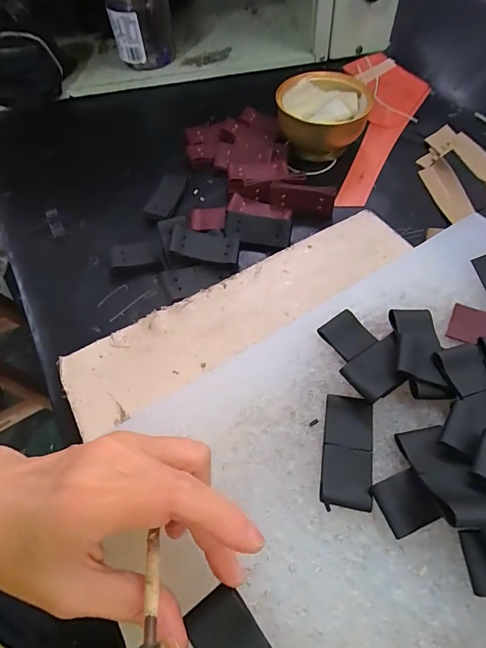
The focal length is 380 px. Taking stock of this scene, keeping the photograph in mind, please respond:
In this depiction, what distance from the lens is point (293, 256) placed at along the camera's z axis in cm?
33.1

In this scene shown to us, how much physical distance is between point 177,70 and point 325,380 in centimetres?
50.6

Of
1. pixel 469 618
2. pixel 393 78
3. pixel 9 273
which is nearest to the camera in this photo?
pixel 469 618

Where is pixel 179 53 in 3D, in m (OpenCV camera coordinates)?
(-0.094, -0.398, 0.565)

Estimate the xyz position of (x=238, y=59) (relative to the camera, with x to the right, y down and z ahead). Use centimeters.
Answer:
(-0.6, -38.4, 55.7)

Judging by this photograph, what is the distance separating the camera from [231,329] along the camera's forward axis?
29.3 centimetres

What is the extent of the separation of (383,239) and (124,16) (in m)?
0.462

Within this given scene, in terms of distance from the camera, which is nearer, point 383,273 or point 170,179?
point 383,273

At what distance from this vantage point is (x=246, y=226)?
1.205ft

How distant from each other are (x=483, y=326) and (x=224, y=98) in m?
0.535

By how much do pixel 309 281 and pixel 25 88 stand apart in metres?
0.507

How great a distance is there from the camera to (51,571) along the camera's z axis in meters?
0.156

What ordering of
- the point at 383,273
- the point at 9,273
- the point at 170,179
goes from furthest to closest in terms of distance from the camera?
the point at 9,273
the point at 170,179
the point at 383,273

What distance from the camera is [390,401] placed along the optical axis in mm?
233

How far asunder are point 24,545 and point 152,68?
0.598 meters

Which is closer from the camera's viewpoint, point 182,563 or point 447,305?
point 182,563

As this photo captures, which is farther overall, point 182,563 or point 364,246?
point 364,246

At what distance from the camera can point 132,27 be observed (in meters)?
0.525

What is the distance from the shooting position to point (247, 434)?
230 millimetres

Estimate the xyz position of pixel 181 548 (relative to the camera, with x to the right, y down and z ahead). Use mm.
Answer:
(-31, 112, 191)

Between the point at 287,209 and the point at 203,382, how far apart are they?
21.4cm

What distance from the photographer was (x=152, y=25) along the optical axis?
51.7cm

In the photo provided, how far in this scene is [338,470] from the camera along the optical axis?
210mm
